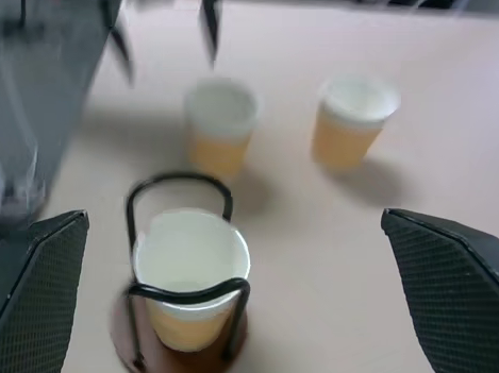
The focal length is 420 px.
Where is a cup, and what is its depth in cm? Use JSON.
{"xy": [359, 104], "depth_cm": 43.7}
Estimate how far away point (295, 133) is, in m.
0.485
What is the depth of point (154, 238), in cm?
26.7
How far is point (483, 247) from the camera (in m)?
0.074
